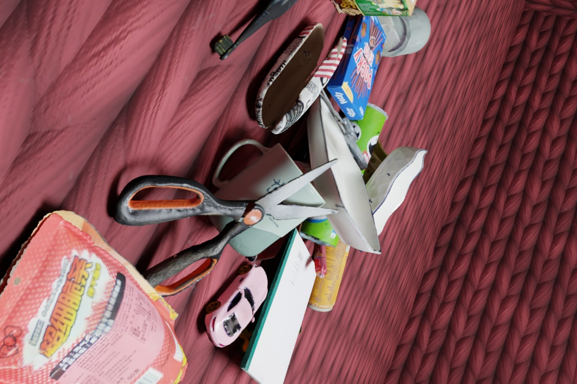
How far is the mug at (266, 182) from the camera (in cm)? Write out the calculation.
Edge pixels: (214, 225), (293, 160)
True size across the view ~ 11.2 cm
Apparent size = sqrt((293 - 214)**2 + (225 - 160)**2) = 102 px
Focal length ~ 550 px
Distance = focal length * true size / apparent size = 550 * 11.2 / 102 = 60.4 cm
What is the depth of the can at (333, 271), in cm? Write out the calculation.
Edge pixels: (339, 240), (319, 311)
True size across the view ~ 13.5 cm
Apparent size = sqrt((339 - 319)**2 + (311 - 240)**2) = 74 px
Distance = focal length * true size / apparent size = 550 * 13.5 / 74 = 100.3 cm
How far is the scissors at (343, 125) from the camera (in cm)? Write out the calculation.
Edge pixels: (323, 89), (367, 167)
True size across the view ~ 12.6 cm
Apparent size = sqrt((367 - 323)**2 + (167 - 89)**2) = 90 px
Distance = focal length * true size / apparent size = 550 * 12.6 / 90 = 77.0 cm
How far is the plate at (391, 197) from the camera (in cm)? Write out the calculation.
Edge pixels: (427, 151), (374, 226)
True size across the view ~ 15.8 cm
Apparent size = sqrt((427 - 374)**2 + (226 - 151)**2) = 92 px
Distance = focal length * true size / apparent size = 550 * 15.8 / 92 = 94.5 cm
